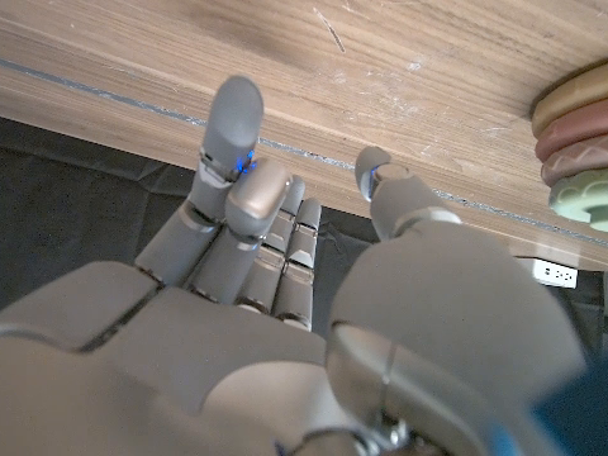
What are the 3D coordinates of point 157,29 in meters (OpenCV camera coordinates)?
(-0.111, -0.138, 0.207)

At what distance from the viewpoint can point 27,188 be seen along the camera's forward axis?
19.35 inches

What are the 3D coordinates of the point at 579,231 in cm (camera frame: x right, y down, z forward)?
(42.1, 0.6, 48.6)

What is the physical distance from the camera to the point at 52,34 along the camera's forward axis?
0.752 feet

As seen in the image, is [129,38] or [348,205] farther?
[348,205]

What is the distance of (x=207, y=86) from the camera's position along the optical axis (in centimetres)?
26.8

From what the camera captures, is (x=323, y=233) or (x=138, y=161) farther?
(x=323, y=233)

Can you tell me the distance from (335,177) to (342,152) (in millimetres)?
95

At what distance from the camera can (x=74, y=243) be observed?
1.652 ft

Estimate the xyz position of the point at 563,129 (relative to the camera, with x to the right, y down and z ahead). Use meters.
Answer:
(0.158, -0.055, 0.195)

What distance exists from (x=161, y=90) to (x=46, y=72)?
14.2cm

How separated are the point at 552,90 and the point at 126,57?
13.00 inches

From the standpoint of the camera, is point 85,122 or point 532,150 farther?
point 85,122

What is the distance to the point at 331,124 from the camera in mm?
300

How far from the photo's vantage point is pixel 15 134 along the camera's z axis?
19.20 inches

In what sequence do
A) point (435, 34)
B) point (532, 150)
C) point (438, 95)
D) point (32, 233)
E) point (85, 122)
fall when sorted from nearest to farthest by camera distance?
point (435, 34) < point (438, 95) < point (532, 150) < point (85, 122) < point (32, 233)

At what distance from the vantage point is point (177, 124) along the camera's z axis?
0.369 metres

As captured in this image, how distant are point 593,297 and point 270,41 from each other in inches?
40.80

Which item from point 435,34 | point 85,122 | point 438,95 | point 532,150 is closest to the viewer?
point 435,34

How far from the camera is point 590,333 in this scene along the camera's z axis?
0.816 metres

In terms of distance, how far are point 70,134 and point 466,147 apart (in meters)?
0.636

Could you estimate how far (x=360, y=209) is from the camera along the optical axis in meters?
0.626

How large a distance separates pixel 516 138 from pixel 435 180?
124 millimetres
